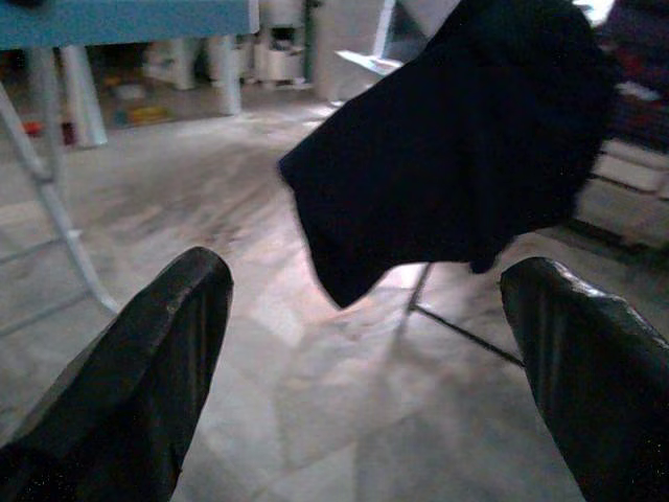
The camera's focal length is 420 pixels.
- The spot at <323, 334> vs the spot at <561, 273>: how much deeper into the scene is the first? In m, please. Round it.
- 0.89 meters more distance.
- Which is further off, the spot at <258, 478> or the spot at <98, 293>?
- The spot at <98, 293> is the more distant one.
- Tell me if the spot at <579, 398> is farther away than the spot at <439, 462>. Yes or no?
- no
